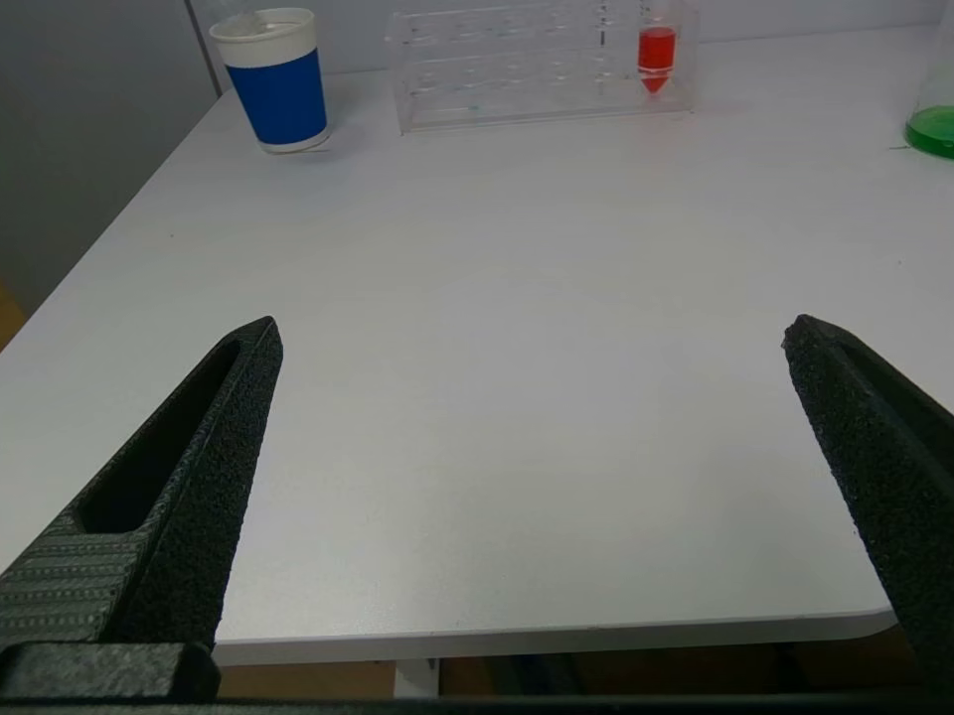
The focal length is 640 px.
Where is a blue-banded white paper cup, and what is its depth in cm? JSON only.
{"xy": [268, 51], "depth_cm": 47.1}
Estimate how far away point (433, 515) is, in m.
0.25
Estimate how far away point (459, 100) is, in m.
0.55
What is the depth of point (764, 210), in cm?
40.3
